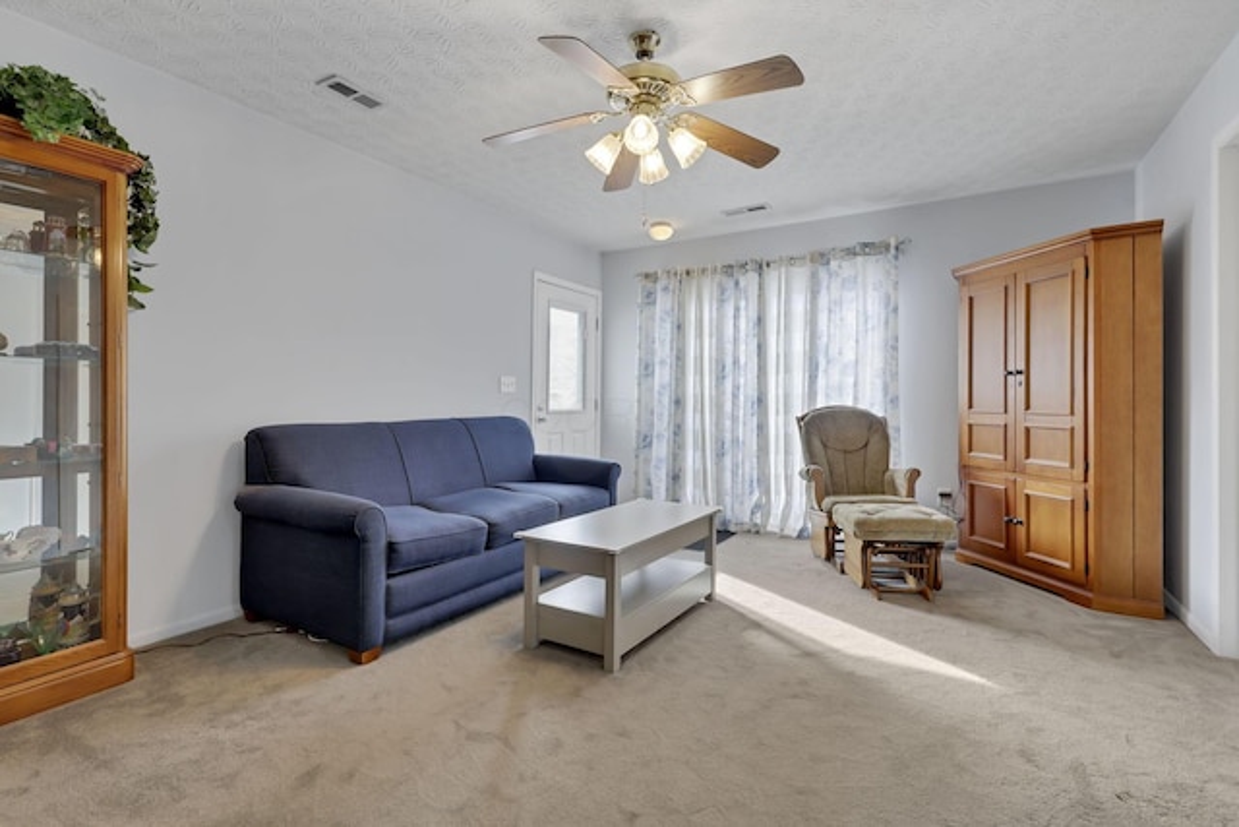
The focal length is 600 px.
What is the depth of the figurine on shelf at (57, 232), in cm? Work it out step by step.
Edge pixels: (56, 215), (56, 254)
Physical size ≈ 14.4 cm
Apparent size = 254 - 215 = 39 px
Depth = focal length * physical size / apparent size = 600 * 14.4 / 39 = 221.5 cm
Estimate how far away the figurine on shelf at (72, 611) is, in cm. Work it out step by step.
Edge pixels: (75, 582), (74, 645)
Physical size ≈ 23.5 cm
Apparent size = sqrt((75 - 74)^2 + (645 - 582)^2) = 63 px
Depth = focal length * physical size / apparent size = 600 * 23.5 / 63 = 223.8 cm
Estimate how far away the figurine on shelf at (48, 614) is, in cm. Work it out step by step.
Edge pixels: (43, 573), (47, 654)
Physical size ≈ 29.0 cm
Apparent size = sqrt((47 - 43)^2 + (654 - 573)^2) = 81 px
Depth = focal length * physical size / apparent size = 600 * 29.0 / 81 = 214.8 cm
